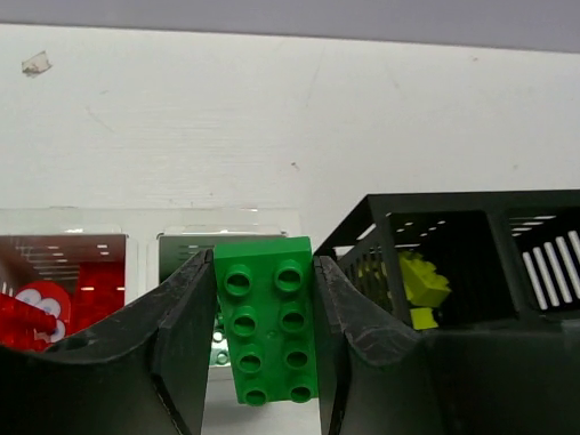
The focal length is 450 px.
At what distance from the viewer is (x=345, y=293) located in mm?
106

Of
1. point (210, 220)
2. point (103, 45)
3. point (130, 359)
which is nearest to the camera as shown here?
point (130, 359)

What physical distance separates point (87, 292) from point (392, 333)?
0.24 metres

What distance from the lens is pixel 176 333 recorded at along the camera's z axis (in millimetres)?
90

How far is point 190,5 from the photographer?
45.2 centimetres

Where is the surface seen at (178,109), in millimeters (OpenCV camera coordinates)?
(-110, -107, 439)

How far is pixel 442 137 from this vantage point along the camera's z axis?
0.51m

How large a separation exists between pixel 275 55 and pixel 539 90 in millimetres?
350

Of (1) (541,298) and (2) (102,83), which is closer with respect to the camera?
(1) (541,298)

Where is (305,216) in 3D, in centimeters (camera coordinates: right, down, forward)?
(1.4, -0.1, 42.5)

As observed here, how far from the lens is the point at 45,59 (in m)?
0.42

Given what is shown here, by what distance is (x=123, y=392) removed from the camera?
0.06 m

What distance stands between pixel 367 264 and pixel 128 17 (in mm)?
351

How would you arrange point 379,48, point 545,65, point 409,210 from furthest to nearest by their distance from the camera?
point 545,65 → point 379,48 → point 409,210

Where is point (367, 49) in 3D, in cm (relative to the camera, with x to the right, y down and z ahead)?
(9.2, -20.0, 53.4)

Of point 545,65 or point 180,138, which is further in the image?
point 545,65

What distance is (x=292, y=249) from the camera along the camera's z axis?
0.460 ft

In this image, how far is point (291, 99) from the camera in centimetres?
47.6

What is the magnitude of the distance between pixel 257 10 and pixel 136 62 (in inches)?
5.45

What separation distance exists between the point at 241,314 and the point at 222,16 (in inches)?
16.25

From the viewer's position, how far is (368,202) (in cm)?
29.4

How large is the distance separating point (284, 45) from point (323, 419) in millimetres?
463

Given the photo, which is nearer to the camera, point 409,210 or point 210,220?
point 210,220
